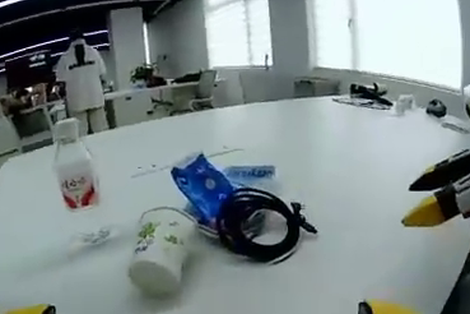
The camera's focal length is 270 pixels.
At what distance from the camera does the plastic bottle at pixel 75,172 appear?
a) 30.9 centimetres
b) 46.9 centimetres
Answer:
a
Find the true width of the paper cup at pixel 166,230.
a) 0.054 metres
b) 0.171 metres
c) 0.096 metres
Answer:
a
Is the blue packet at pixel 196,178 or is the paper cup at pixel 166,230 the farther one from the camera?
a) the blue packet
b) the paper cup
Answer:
a
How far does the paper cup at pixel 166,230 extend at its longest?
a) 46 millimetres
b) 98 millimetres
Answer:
b
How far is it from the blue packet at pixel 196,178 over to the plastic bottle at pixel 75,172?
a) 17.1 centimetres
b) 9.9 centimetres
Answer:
a
